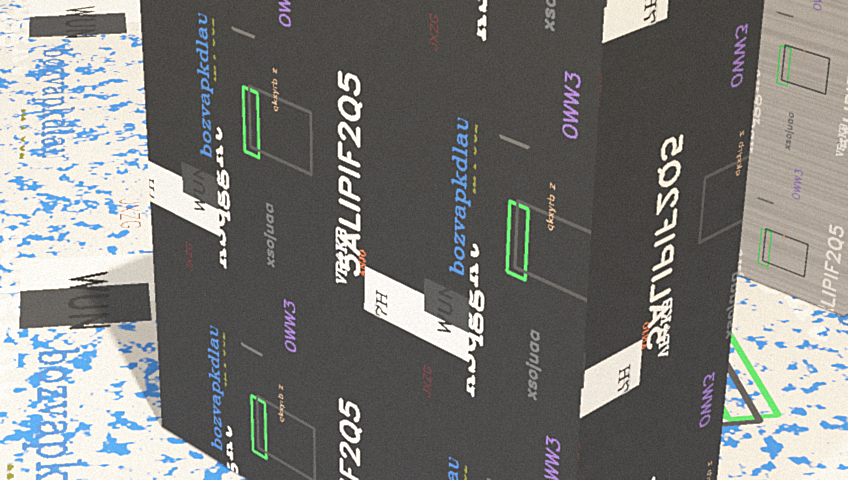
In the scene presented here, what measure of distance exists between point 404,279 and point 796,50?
0.22m

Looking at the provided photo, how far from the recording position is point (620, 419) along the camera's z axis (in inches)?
20.11

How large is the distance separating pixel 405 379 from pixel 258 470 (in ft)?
0.28

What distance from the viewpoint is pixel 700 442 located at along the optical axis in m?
0.55

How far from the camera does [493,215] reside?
0.50 m

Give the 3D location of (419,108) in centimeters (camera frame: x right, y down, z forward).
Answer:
(-0.1, -3.3, 50.3)

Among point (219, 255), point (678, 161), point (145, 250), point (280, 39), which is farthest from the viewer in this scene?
point (145, 250)

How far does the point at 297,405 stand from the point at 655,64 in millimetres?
170

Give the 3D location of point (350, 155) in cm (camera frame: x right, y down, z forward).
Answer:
(-1.9, -2.2, 52.8)

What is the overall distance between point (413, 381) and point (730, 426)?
0.15m

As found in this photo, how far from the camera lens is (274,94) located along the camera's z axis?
0.54m

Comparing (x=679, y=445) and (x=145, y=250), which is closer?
(x=679, y=445)

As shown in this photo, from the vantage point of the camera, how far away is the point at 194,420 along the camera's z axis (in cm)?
62.4

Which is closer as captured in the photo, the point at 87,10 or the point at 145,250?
the point at 145,250

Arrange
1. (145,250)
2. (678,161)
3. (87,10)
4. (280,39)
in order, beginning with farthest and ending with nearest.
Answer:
(87,10), (145,250), (280,39), (678,161)

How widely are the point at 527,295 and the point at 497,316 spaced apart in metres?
0.01

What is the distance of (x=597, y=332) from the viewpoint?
49.0 cm

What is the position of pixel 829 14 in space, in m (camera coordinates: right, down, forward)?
(0.137, -0.076, 0.674)

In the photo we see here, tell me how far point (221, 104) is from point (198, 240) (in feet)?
0.16

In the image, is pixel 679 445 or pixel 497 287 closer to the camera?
pixel 497 287

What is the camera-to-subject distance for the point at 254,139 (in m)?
0.56

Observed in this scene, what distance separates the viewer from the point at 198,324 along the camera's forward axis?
0.60 meters

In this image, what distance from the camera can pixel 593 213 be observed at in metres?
0.47
